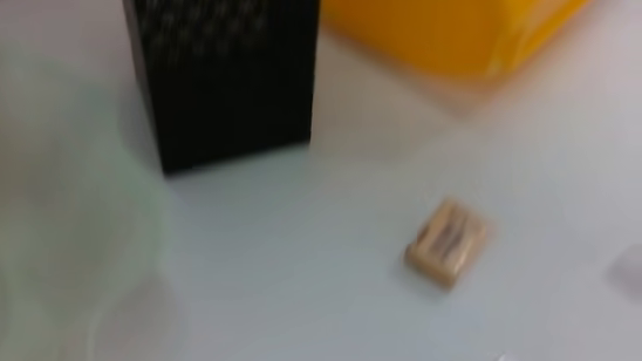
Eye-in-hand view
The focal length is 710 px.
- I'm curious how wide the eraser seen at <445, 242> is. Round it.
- About 1 inch.
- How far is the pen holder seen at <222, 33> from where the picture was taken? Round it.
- About 11 inches from the camera.
